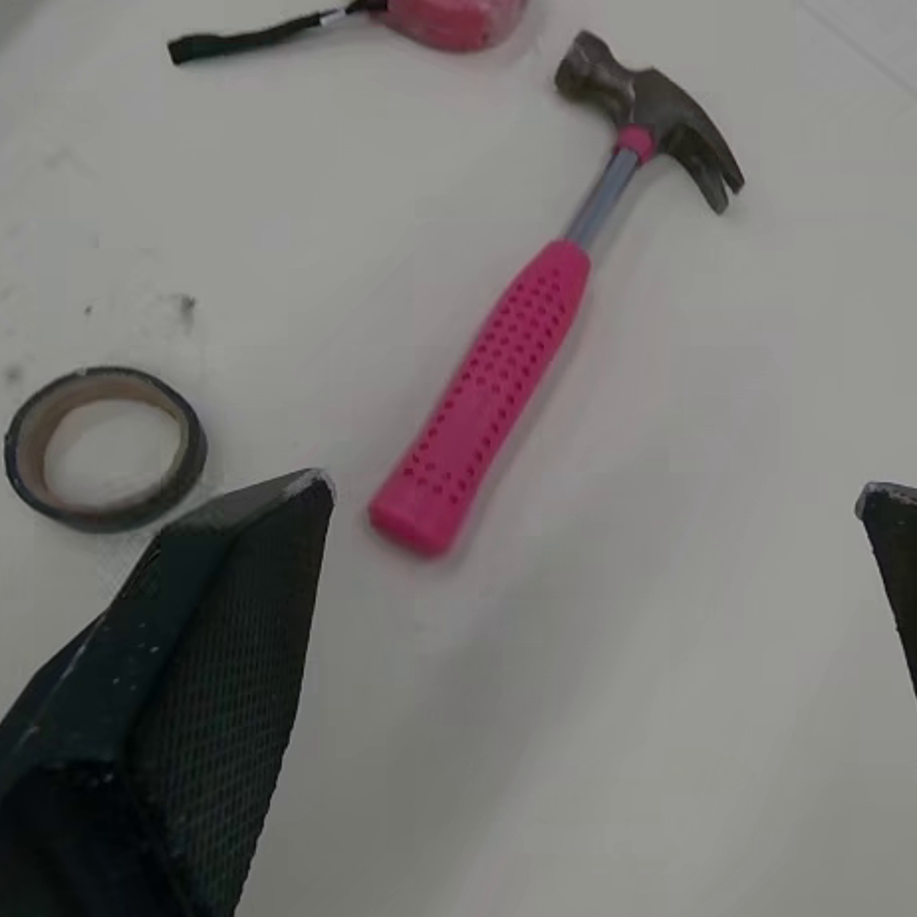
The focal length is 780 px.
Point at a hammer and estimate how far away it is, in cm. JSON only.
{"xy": [419, 509], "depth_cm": 19.4}
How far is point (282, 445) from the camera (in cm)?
20.3
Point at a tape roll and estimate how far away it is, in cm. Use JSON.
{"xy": [90, 386], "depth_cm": 19.2}
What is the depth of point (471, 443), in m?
0.203
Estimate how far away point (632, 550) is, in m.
0.214
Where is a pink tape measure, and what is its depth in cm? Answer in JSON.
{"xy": [459, 8], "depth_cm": 24.8}
